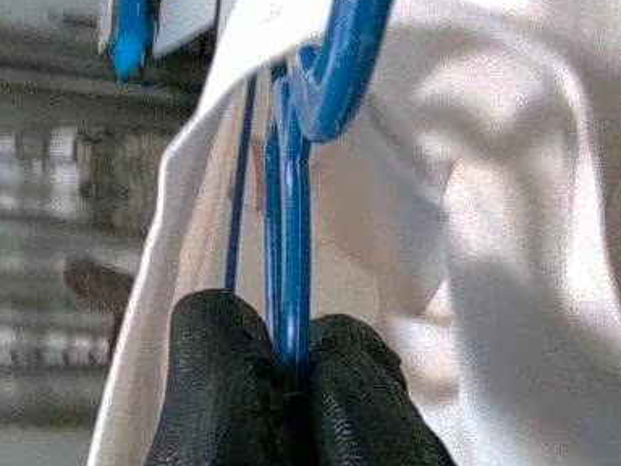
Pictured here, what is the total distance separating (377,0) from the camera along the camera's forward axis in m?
0.066

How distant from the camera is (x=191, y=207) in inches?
6.63

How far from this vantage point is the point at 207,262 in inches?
6.75

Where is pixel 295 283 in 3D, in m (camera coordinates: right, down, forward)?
(-0.002, 0.007, 0.087)

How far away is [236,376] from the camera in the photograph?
2.88 inches

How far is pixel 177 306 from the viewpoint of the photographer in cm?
9.8

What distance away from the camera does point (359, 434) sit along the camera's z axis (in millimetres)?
67

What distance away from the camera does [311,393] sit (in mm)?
79

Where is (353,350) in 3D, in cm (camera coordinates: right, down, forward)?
(0.5, 1.5, 8.3)

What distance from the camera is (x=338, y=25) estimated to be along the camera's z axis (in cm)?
6.9

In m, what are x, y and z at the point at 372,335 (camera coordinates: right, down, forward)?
(0.008, 0.014, 0.091)

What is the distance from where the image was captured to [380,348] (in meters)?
0.088

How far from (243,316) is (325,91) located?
33 millimetres
